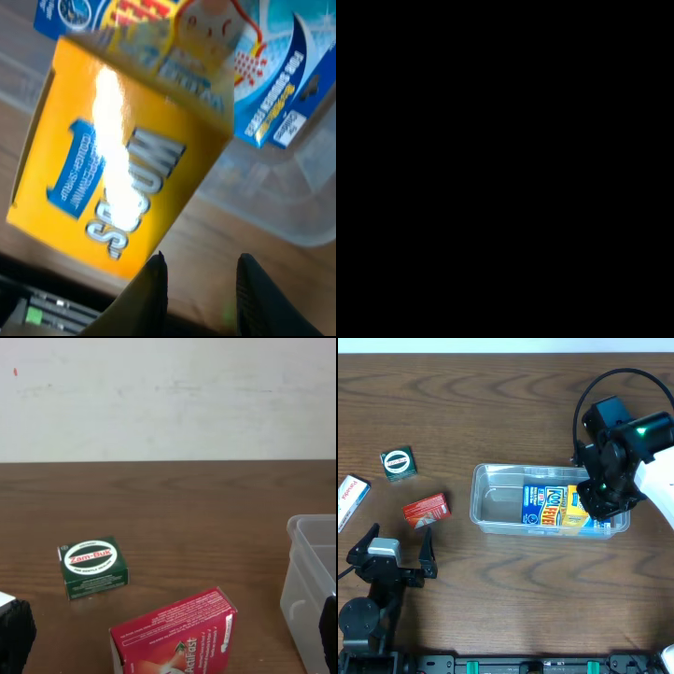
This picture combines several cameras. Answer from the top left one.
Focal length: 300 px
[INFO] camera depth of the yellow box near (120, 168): 2.7 inches.
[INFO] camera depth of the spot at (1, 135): 11.1 inches.
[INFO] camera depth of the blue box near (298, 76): 7.1 inches.
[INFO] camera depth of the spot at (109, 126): 2.6 inches.
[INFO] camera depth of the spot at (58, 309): 13.7 inches.
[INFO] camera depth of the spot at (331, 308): 11.9 inches.
